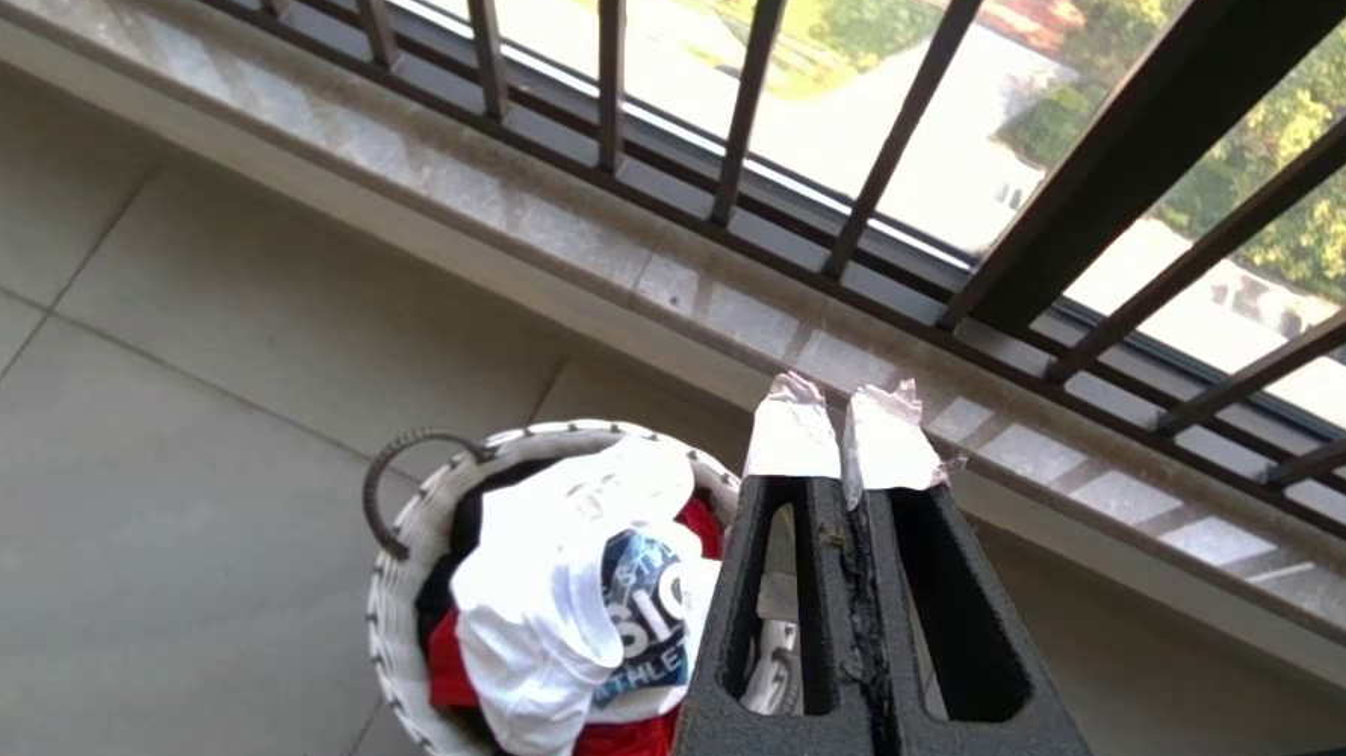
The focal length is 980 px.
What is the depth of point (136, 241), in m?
1.032
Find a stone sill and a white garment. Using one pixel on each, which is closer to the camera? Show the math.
Stone sill: at (530, 233), depth ≈ 87.4 cm
White garment: at (543, 649), depth ≈ 69.3 cm
Depths: 69.3 < 87.4
Closer to the camera: white garment
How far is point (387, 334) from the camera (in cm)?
105.1
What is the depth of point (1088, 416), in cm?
88.5
